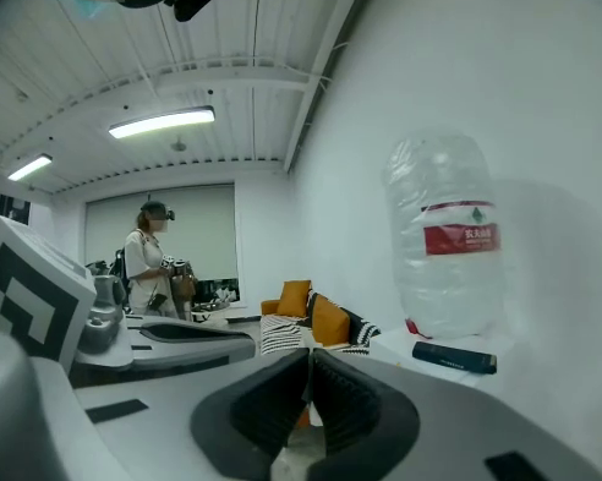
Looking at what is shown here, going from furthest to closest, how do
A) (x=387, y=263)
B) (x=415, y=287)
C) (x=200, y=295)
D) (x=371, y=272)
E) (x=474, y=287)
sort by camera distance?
1. (x=200, y=295)
2. (x=371, y=272)
3. (x=387, y=263)
4. (x=415, y=287)
5. (x=474, y=287)

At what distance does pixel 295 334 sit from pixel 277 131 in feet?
8.66

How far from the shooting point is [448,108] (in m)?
0.48

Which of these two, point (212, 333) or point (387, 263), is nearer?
point (212, 333)

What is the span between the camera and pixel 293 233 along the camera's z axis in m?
3.18

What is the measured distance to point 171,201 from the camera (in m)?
3.18

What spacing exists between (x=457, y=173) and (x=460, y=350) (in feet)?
1.16

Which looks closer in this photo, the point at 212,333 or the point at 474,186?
the point at 212,333

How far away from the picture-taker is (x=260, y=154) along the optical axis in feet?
10.33

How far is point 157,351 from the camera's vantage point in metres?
0.08

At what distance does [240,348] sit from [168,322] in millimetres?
64

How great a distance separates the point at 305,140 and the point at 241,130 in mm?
908

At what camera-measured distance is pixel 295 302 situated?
84.18 inches

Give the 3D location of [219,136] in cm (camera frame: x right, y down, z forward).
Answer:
(-120.4, -153.9, 250.4)

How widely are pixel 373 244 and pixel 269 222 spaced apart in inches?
94.37

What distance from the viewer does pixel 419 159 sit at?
337 mm

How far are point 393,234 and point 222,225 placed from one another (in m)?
3.27

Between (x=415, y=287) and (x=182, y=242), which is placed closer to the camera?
(x=415, y=287)

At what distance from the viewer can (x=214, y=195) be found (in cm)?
329.9

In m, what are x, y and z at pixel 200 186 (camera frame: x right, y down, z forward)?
(-1.896, -1.030, 3.285)

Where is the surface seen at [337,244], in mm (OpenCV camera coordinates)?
(294, 29, 1501)

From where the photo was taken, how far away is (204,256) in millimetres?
3153

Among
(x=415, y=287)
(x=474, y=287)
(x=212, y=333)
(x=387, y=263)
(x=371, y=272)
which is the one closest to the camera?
(x=212, y=333)
